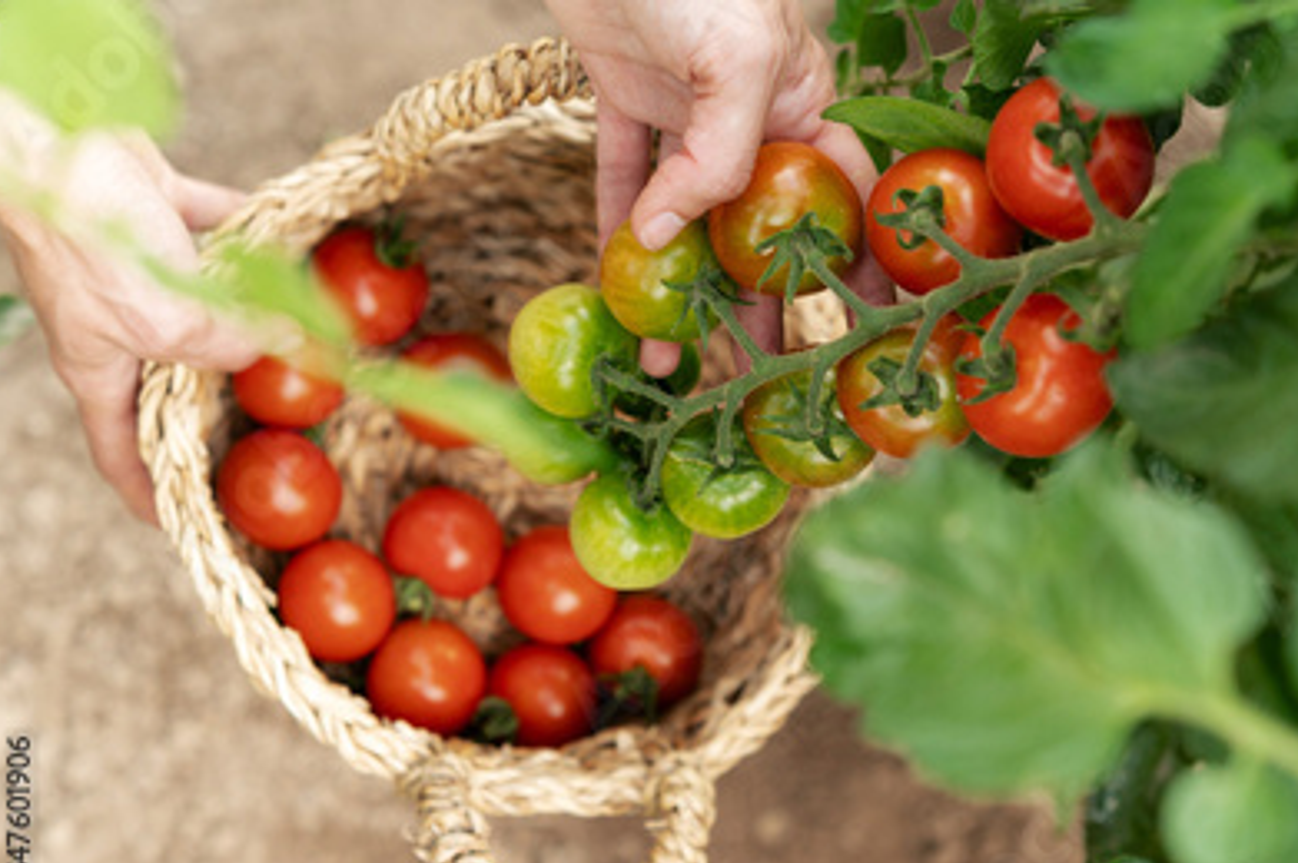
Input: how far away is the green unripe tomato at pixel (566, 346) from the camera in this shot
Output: ~58.0 cm
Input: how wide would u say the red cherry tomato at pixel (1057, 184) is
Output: ~3.7 cm
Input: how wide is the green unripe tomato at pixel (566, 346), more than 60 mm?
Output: No
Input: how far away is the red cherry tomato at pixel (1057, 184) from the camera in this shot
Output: ~46.4 cm
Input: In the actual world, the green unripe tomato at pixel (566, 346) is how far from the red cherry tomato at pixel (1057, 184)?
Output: ~17.2 cm
